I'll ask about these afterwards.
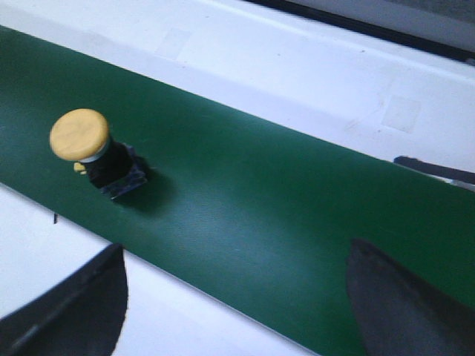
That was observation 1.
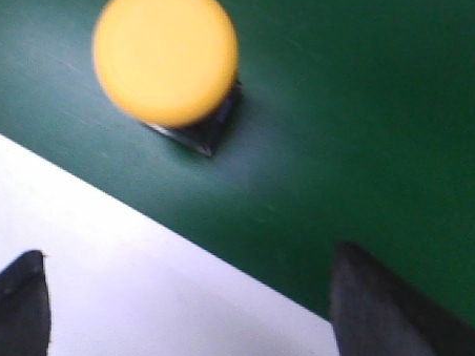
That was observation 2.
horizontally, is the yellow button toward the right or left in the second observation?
left

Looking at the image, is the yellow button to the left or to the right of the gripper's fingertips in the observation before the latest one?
left

